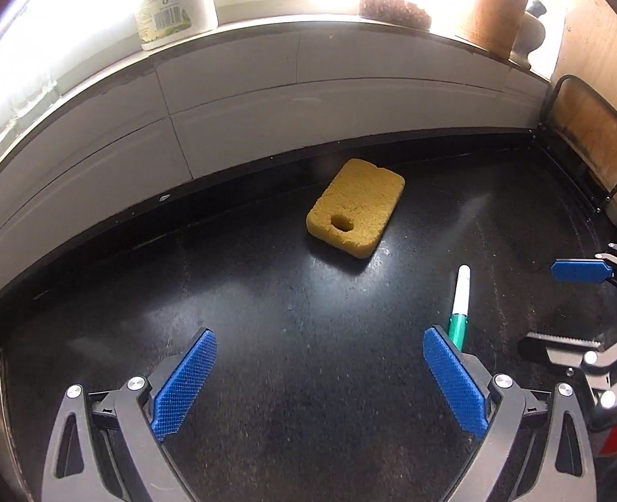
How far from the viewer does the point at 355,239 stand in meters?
0.208

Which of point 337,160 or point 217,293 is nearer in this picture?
point 217,293

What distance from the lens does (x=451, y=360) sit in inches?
3.13

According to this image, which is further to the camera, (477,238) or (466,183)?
(466,183)

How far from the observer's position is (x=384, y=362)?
6.97 inches

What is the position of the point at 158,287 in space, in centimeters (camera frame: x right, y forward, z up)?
(-14.4, 21.3, -3.4)

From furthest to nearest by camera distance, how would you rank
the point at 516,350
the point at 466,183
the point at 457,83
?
the point at 466,183
the point at 457,83
the point at 516,350

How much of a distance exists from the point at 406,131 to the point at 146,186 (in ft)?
0.995

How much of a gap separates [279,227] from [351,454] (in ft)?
0.686

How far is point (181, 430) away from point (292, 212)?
22.9cm

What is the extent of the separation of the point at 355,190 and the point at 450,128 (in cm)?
21.1

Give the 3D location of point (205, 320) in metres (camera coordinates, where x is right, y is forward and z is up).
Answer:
(-0.087, 0.197, -0.058)

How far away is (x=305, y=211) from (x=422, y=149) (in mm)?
182

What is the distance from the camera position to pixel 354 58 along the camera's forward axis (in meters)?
0.185

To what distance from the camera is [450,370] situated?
0.079m

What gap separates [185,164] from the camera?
0.213 meters

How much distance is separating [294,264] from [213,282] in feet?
0.246

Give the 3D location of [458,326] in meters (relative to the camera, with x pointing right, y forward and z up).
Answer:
(0.123, 0.177, -0.062)

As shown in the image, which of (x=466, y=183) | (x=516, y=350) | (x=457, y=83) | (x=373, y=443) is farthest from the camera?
(x=466, y=183)

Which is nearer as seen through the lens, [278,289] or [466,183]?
[278,289]

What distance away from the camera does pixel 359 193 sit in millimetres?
232

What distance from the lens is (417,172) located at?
29.8cm

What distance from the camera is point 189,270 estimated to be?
22.3cm
